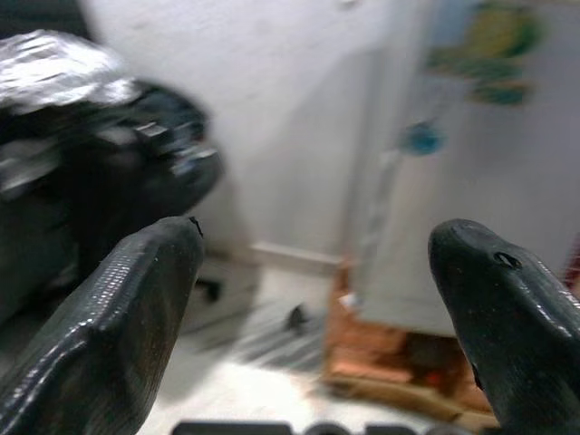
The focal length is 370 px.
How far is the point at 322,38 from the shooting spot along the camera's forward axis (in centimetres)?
102.6

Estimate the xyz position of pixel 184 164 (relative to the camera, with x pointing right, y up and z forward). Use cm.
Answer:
(-27.4, 13.5, 92.8)

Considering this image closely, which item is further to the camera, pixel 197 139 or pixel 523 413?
pixel 197 139

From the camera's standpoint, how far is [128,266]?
6.7cm

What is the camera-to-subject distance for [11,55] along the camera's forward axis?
769 millimetres

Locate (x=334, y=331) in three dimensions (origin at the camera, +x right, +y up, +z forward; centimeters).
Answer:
(11.4, -30.7, 99.6)

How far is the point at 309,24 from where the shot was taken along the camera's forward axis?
1.014 m

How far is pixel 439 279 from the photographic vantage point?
9.5cm

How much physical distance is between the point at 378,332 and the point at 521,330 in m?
0.963

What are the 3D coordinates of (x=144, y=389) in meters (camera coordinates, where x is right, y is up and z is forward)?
(-0.028, -0.033, 0.070)

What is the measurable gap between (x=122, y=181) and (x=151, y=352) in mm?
835

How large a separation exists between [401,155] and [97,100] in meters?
0.662

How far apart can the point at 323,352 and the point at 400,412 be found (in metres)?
0.251

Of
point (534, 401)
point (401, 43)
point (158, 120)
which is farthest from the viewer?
point (158, 120)

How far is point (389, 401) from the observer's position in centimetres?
91.8

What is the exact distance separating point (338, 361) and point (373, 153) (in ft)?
1.773

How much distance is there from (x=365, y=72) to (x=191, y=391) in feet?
3.210

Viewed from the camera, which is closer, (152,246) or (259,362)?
(152,246)

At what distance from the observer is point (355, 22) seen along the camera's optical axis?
3.266 feet

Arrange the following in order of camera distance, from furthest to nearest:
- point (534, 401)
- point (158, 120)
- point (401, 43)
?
1. point (158, 120)
2. point (401, 43)
3. point (534, 401)

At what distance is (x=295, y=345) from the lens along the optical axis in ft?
3.508

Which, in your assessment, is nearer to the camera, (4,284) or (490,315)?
(490,315)

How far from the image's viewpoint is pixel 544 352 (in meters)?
0.062
